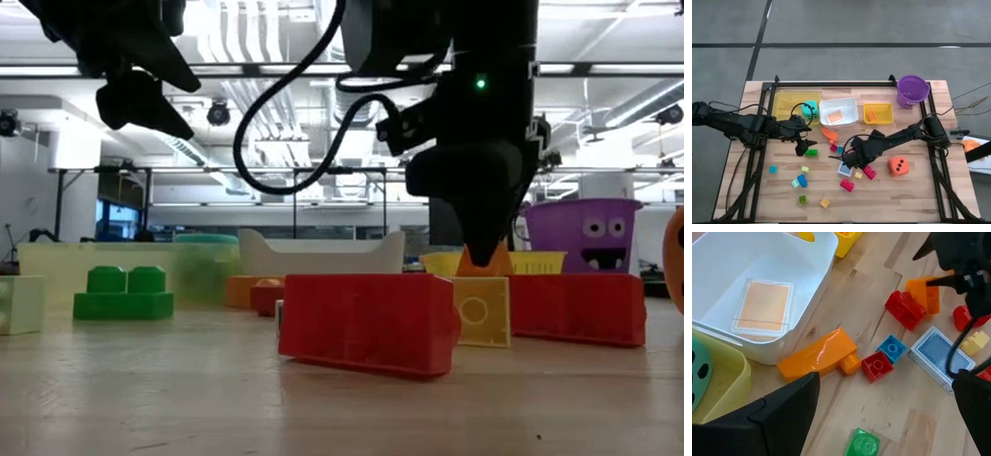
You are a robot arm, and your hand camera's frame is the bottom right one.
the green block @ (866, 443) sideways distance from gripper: left by 0.5 inches
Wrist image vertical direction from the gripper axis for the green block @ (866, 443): down
